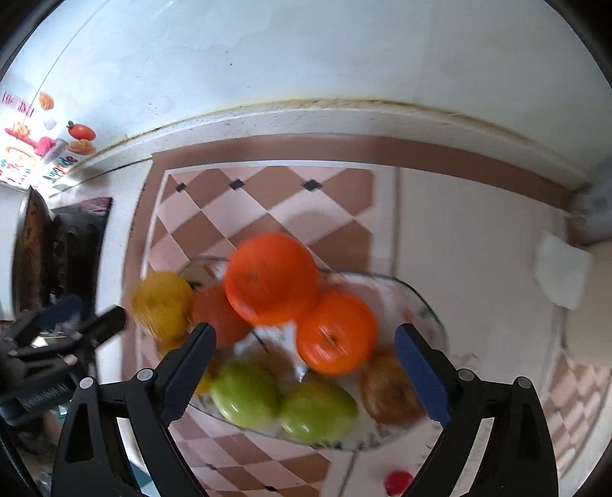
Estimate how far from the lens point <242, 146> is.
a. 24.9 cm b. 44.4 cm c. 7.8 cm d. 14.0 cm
a
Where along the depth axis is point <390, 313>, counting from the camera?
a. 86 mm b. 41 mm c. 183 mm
c
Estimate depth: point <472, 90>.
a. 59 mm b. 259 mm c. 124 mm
c
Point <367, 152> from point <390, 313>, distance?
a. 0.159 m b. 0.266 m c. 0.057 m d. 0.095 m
a
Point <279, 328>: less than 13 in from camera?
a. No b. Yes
b
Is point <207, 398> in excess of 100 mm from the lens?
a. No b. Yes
b
